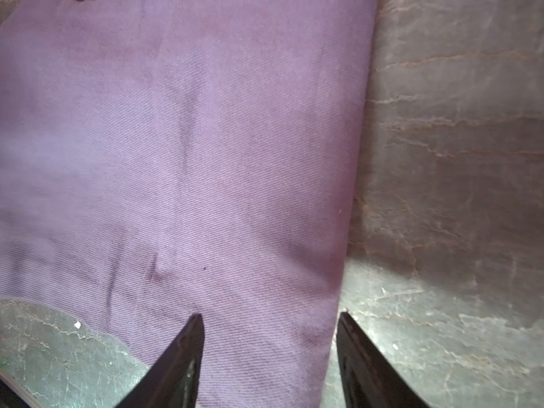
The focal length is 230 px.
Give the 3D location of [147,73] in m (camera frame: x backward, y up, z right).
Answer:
(-0.155, 0.085, -0.087)

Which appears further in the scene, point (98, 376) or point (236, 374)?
point (98, 376)

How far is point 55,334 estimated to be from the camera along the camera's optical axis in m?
0.246

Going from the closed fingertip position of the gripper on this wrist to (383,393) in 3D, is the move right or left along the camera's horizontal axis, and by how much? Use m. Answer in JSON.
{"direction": "right", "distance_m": 0.030}

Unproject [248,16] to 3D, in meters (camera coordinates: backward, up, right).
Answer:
(-0.135, 0.105, -0.014)

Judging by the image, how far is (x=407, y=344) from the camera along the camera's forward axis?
0.461 feet

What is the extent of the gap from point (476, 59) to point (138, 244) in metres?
0.233

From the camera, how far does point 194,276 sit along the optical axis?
149 mm

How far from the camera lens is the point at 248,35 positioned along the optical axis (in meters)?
0.135

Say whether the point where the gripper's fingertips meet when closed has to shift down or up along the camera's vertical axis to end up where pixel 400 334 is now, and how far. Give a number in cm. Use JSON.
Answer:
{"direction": "down", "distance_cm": 2.4}

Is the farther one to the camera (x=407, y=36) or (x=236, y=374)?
(x=236, y=374)

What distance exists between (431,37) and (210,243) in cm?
16.8

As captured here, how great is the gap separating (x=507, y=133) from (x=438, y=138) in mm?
30

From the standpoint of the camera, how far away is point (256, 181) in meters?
0.137

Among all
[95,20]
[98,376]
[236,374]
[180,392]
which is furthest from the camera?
[98,376]

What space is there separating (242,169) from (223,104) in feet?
0.129

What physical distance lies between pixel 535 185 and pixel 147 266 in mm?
233

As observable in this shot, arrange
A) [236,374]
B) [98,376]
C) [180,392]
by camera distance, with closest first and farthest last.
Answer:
1. [180,392]
2. [236,374]
3. [98,376]

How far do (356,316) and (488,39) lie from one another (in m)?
0.160

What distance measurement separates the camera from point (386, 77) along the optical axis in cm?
13.3

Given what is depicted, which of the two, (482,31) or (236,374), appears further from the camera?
(236,374)

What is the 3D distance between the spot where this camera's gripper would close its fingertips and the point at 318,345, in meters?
0.068

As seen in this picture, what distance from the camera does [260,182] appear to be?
0.451 ft

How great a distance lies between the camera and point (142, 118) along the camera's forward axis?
6.22 inches

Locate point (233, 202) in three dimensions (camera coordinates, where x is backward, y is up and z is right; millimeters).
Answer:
(-140, 1, -24)

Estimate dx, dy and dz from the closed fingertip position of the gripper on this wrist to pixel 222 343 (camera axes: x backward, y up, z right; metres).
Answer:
(-0.055, -0.036, -0.031)

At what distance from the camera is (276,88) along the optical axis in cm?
13.4
